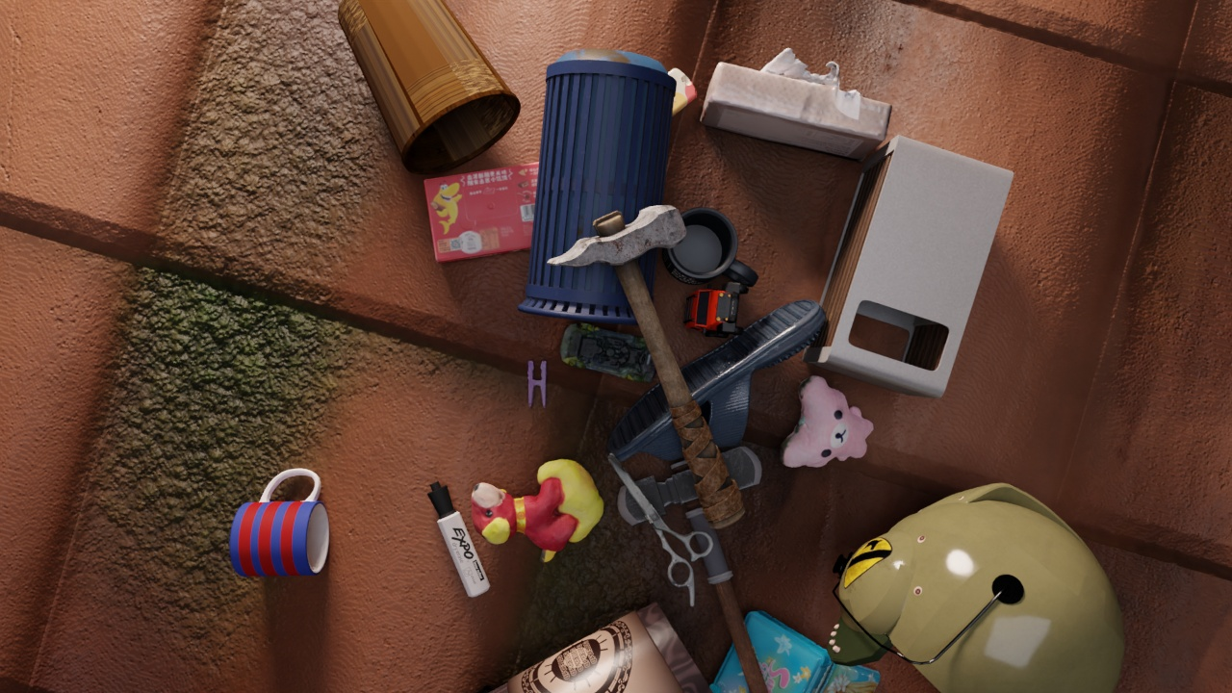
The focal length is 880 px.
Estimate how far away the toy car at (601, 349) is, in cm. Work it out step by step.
Edges: (560, 343), (653, 366)
Real span ≈ 10.2 cm
Span in pixels = sqrt((653 - 560)^2 + (366 - 343)^2) = 96 px
Distance from the camera = focal length * real span / span in pixels = 880 * 10.2 / 96 = 93.5 cm
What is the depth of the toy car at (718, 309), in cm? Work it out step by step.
Edges: (684, 309), (738, 309)
Real span ≈ 5.5 cm
Span in pixels = 738 - 684 = 54 px
Distance from the camera = focal length * real span / span in pixels = 880 * 5.5 / 54 = 89.6 cm
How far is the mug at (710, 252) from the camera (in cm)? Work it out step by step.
Edges: (668, 271), (755, 271)
Real span ≈ 9.0 cm
Span in pixels = 755 - 668 = 87 px
Distance from the camera = focal length * real span / span in pixels = 880 * 9.0 / 87 = 91.0 cm
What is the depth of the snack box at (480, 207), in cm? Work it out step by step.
Edges: (429, 220), (535, 204)
Real span ≈ 11.4 cm
Span in pixels = sqrt((535 - 429)^2 + (220 - 204)^2) = 107 px
Distance from the camera = focal length * real span / span in pixels = 880 * 11.4 / 107 = 93.8 cm
